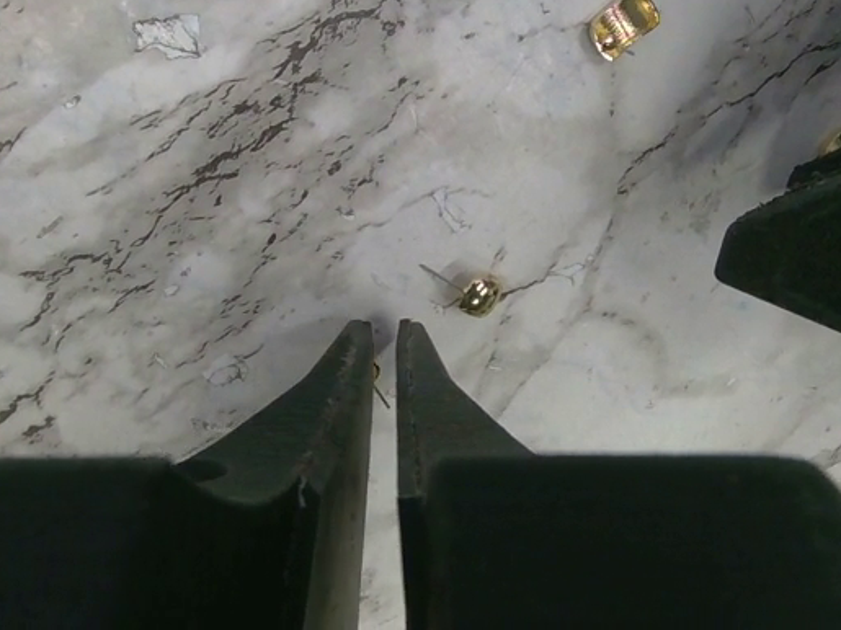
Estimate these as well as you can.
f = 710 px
**Which side edge of the image, left or right, would the marble reach if pushed sideways along the longest route out?**
Right

**If the arm reached for the image centre instead of the marble, which way would it be off from the marble, right or left?**
Right

